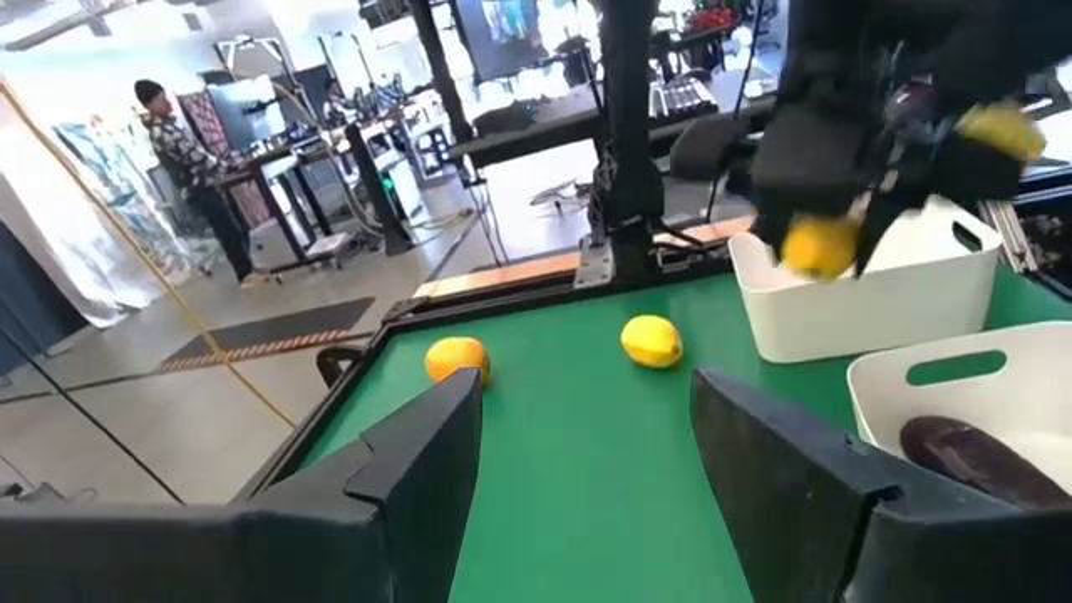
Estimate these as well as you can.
If a robot used the dark purple eggplant's position as its estimate of where the yellow fruit seen at (654, 345) is, which way would that estimate be off in the image, right or left? right
If this photo were rotated 180 degrees, would the dark purple eggplant end up left of centre? yes
Moving straight from the camera at a steady speed, which of the dark purple eggplant or the yellow fruit seen at (654, 345) would be reached later? the yellow fruit
Moving at the same steady speed straight from the camera, which could the gripper reach first, the yellow fruit seen at (654, 345) or the dark purple eggplant? the dark purple eggplant
In image coordinates where y increases downward, which object has the smaller y value: the dark purple eggplant or the yellow fruit seen at (654, 345)? the yellow fruit
Scanning upward from the bottom edge of the image, which of the yellow fruit seen at (654, 345) or the dark purple eggplant do you hit first? the dark purple eggplant
